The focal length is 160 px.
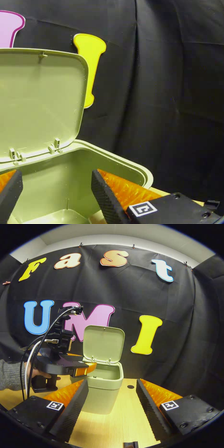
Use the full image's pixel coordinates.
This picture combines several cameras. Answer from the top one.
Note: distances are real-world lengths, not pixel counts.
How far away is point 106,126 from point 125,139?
0.582 ft

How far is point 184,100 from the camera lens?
2.259 feet

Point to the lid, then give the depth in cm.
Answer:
(30,103), 20.0 cm

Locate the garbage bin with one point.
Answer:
[72,196]

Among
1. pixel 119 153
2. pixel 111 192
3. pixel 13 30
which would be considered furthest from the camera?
pixel 119 153

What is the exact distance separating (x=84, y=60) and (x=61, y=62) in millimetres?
52

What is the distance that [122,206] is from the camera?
0.087 metres

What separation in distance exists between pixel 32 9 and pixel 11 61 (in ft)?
0.945

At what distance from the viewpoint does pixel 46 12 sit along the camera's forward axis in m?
0.328

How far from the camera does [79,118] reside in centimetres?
29.1

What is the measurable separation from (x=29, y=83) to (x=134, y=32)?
72.7cm

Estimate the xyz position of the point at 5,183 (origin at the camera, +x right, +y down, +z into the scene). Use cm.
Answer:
(-8.2, 7.3, 9.4)

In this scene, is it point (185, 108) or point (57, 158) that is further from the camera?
point (185, 108)

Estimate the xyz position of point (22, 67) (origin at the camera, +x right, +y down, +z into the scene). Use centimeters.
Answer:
(-11.7, -7.0, 17.2)

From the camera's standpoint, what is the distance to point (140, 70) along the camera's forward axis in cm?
75.5

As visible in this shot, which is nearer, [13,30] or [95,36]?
[13,30]

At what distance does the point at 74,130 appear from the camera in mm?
289

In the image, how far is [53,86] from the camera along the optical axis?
8.85 inches

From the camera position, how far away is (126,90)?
76.8 cm
